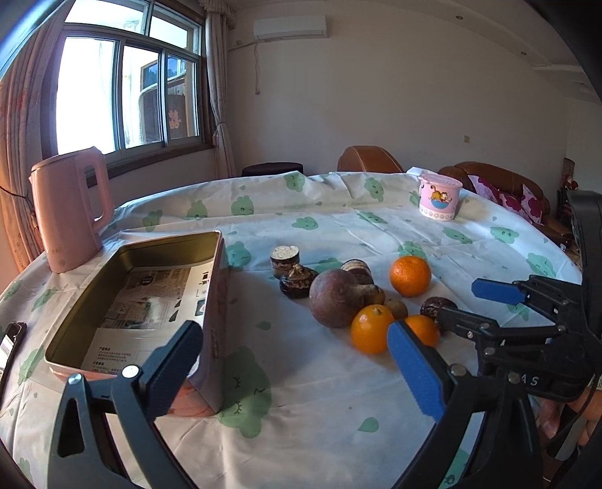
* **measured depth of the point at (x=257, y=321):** 19.7 cm
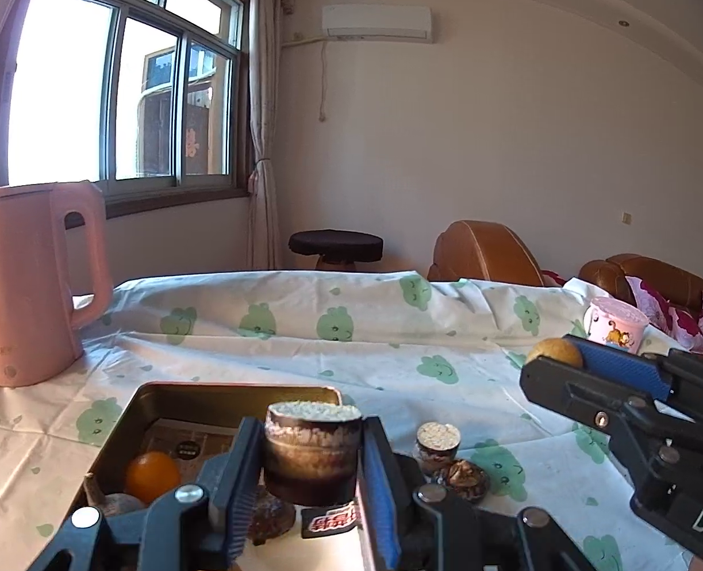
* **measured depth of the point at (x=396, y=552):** 6.0 cm
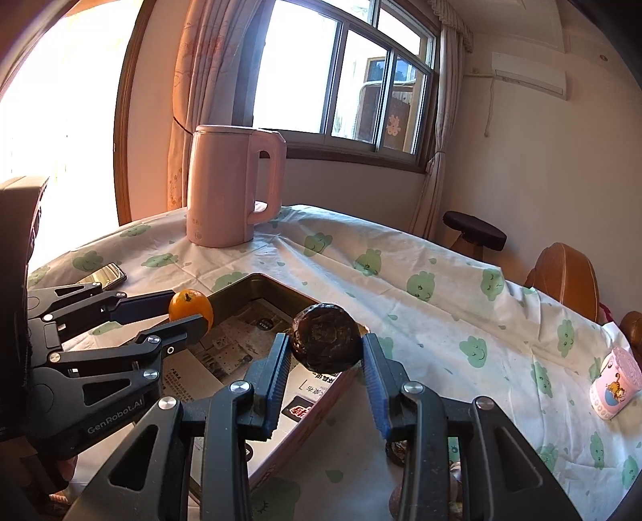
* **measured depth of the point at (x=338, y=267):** 38.4 cm
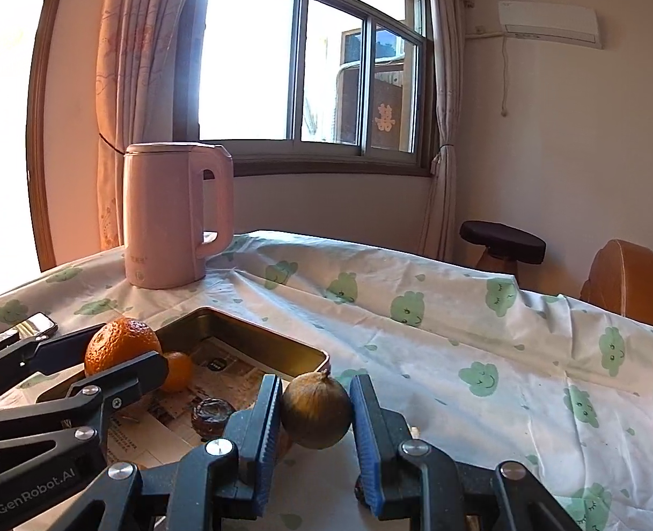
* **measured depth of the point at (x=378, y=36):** 172.6 cm
